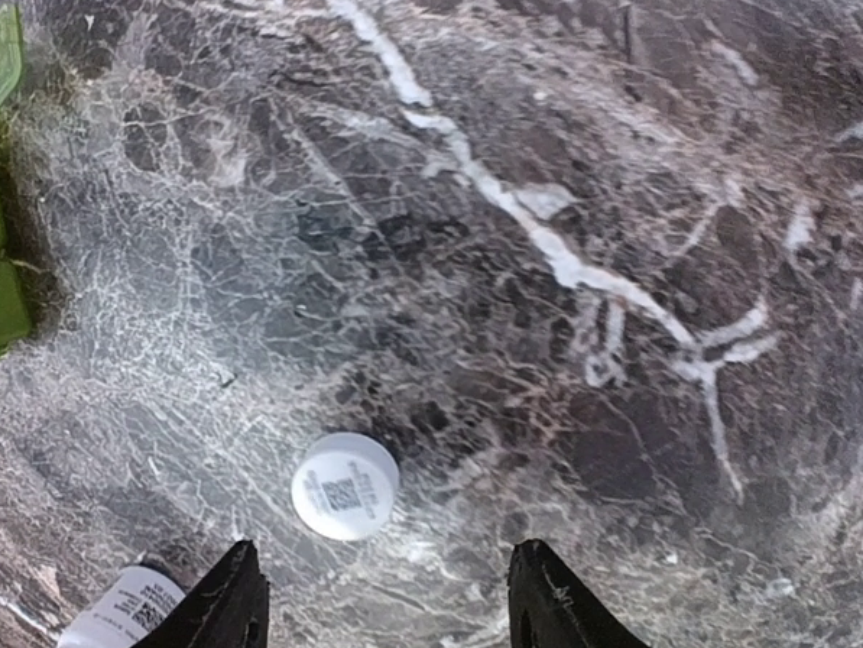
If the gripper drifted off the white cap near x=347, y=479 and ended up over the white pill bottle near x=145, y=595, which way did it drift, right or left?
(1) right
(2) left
(2)
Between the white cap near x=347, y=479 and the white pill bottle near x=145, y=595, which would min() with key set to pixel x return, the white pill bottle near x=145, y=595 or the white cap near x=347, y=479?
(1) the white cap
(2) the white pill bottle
(2)
